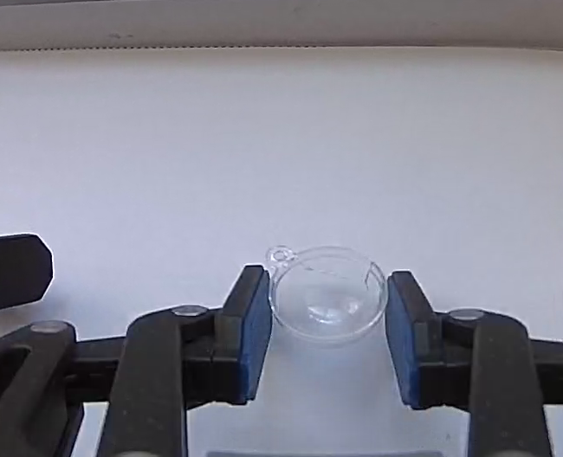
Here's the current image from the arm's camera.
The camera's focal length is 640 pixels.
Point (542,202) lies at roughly 19 cm from the camera.
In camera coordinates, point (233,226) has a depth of 20 cm.
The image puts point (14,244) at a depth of 16 cm.
